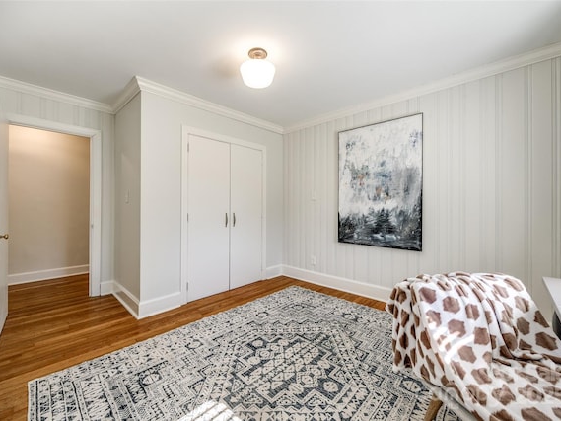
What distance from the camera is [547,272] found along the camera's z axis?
7.35ft

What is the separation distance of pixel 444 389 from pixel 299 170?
11.0 feet

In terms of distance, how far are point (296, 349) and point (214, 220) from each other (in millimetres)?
1912

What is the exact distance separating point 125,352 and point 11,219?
3404mm

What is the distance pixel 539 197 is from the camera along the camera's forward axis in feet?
7.42

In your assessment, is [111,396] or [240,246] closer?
[111,396]

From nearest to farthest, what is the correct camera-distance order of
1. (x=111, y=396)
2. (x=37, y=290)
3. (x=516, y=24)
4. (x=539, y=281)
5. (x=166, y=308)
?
(x=111, y=396)
(x=516, y=24)
(x=539, y=281)
(x=166, y=308)
(x=37, y=290)

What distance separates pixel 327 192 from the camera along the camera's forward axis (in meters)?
3.73

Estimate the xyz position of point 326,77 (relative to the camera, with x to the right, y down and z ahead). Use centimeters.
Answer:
(47, -137, 264)

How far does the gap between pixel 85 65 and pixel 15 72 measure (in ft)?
2.61

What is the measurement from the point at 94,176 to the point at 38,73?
1191 mm

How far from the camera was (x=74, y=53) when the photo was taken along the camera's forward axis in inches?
85.5

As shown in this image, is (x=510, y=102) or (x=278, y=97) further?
(x=278, y=97)

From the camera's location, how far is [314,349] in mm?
2090

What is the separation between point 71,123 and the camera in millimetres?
3019

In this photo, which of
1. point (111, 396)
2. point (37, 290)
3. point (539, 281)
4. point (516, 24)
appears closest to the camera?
point (111, 396)

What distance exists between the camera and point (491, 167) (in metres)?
2.49

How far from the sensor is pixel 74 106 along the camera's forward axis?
304 cm

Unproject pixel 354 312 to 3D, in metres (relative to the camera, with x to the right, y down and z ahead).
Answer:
(0.80, 1.11, 2.81)

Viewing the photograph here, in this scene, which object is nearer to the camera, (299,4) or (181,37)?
(299,4)

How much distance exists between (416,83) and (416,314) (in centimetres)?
257

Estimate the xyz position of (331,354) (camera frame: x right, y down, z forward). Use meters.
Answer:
(0.40, 1.13, 2.03)

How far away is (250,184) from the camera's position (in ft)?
12.5
